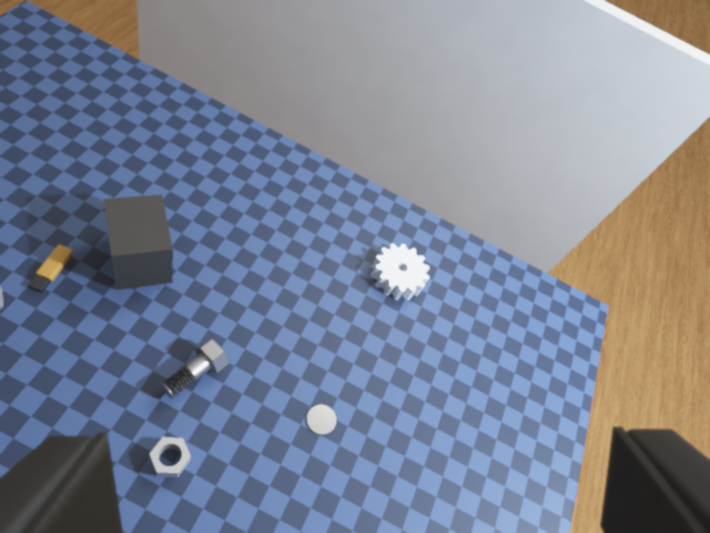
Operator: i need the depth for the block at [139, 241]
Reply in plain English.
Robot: Measured from the camera, the block at [139, 241] is 0.472 meters away.
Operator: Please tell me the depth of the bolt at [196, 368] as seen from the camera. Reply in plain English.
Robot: Measured from the camera, the bolt at [196, 368] is 0.466 meters away.
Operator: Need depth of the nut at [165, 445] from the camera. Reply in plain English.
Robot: The z-distance from the camera to the nut at [165, 445] is 0.437 meters.
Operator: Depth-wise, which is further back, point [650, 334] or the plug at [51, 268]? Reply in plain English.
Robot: As for point [650, 334] and the plug at [51, 268], the farther away is point [650, 334].
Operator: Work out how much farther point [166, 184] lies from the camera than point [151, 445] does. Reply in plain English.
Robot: Relative to the camera, point [166, 184] is deeper than point [151, 445] by 0.131 meters.
